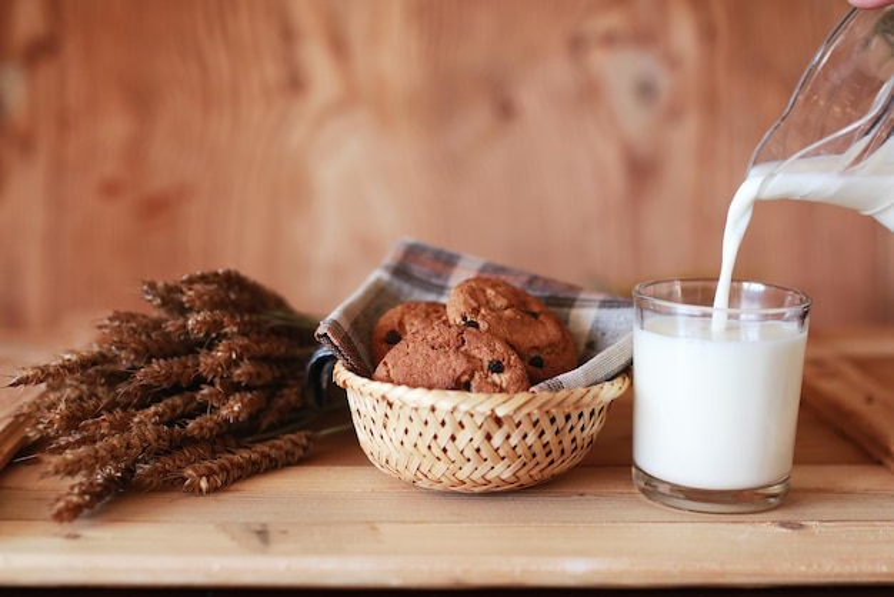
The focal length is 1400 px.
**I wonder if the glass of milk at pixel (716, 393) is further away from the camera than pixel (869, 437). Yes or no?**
No.

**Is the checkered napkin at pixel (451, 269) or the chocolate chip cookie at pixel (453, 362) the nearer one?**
chocolate chip cookie

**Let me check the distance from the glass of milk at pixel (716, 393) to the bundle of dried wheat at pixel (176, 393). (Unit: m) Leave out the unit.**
0.264

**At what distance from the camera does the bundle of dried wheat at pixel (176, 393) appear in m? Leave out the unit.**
0.692

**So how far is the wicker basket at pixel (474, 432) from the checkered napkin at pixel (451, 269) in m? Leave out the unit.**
0.179

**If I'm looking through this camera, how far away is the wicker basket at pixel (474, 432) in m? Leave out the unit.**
0.607

